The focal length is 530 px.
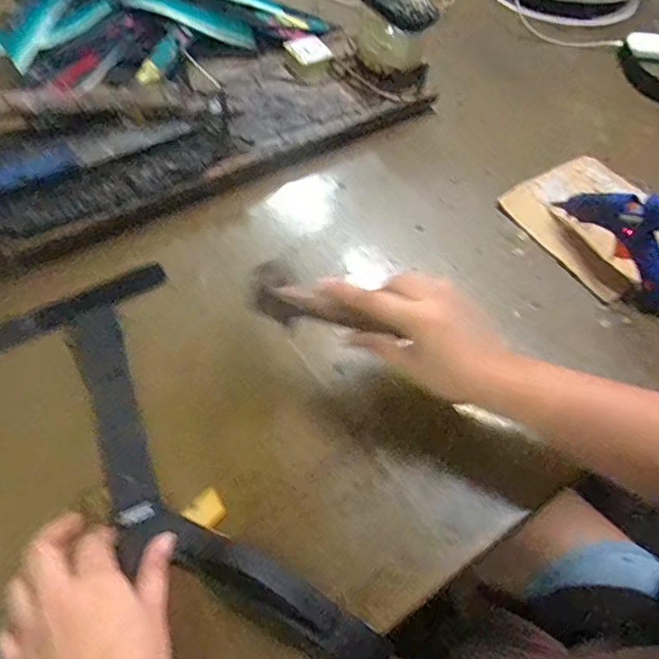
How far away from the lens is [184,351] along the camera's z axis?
0.475m

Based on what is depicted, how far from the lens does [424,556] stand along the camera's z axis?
1.293ft

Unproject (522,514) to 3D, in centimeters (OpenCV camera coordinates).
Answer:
(14.3, 13.6, 40.3)

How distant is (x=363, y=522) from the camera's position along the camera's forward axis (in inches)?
15.90

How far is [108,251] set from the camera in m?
0.500

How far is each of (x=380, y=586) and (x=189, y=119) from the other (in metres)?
0.458

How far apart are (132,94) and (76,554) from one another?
16.66 inches

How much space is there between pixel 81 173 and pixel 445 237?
36.7 cm

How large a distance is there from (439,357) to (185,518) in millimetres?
216

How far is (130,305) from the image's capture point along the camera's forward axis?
491 millimetres

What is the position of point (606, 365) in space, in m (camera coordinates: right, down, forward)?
(0.251, 0.032, 0.487)

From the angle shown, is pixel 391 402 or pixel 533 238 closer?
pixel 391 402

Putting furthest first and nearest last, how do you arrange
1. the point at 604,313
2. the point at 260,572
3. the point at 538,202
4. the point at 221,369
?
the point at 538,202 > the point at 604,313 > the point at 221,369 > the point at 260,572

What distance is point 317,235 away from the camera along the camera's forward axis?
542mm

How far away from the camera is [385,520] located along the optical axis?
1.332 ft

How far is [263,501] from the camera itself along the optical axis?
1.338 ft

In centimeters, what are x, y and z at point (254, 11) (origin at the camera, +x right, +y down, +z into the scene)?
(-10.4, -44.2, 71.7)

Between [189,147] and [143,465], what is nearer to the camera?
[143,465]

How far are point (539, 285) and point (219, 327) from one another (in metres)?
0.313

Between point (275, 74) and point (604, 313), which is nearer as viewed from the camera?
point (604, 313)

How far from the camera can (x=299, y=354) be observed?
46.4 cm

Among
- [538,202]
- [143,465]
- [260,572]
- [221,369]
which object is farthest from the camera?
[538,202]

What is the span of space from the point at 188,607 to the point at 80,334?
24.4 centimetres
